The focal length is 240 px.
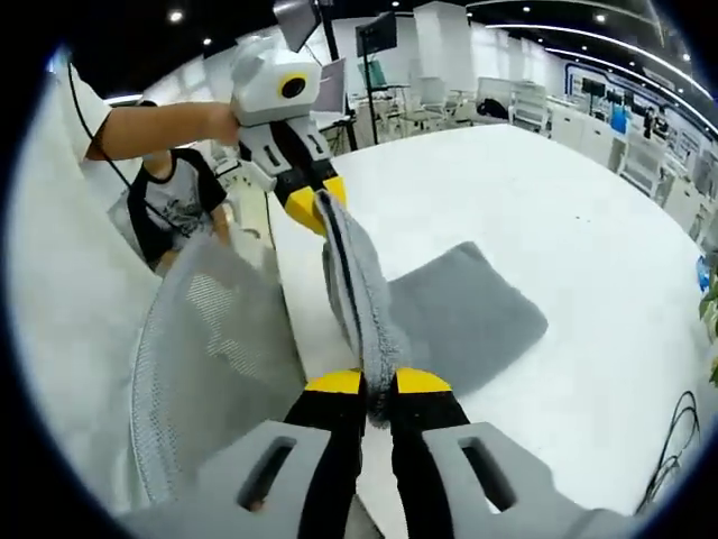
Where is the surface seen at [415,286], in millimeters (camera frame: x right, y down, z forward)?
(63, 33, 331)

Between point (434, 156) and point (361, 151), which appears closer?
point (434, 156)

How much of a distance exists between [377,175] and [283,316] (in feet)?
1.489

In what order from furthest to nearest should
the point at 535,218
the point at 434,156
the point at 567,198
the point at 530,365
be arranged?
the point at 434,156, the point at 567,198, the point at 535,218, the point at 530,365

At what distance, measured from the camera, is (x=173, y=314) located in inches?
7.34

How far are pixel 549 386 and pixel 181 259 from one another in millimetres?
474

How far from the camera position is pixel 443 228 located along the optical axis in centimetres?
41.6

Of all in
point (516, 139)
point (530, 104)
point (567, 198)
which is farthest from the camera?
point (530, 104)

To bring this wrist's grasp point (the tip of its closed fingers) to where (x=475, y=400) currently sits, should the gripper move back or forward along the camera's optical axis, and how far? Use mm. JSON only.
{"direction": "forward", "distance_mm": 81}

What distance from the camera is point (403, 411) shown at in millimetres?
70

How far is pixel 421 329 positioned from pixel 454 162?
543 millimetres

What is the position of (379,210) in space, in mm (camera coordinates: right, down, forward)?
(19, -111, 491)

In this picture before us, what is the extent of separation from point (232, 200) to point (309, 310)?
0.905 meters

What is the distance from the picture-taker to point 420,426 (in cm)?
6.1

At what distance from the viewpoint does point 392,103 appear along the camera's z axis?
1998 millimetres

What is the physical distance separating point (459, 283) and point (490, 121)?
8.645 feet

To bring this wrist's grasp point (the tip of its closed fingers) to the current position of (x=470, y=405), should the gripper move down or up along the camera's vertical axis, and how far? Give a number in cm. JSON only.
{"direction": "down", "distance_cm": 9.9}

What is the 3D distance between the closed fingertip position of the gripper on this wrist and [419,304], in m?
0.188

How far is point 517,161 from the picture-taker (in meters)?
0.597

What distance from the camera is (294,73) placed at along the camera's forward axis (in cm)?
14.2

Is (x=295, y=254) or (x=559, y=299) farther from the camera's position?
(x=295, y=254)

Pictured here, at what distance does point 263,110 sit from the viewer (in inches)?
6.30

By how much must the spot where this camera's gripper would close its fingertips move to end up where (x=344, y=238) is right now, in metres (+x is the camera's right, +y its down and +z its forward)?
(-0.028, -0.071, 0.023)

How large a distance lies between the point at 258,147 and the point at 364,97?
2599 mm

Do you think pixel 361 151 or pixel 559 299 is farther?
pixel 361 151

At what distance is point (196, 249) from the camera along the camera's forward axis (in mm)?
252

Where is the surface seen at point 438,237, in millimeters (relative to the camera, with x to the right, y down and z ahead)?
(117, -45, 402)
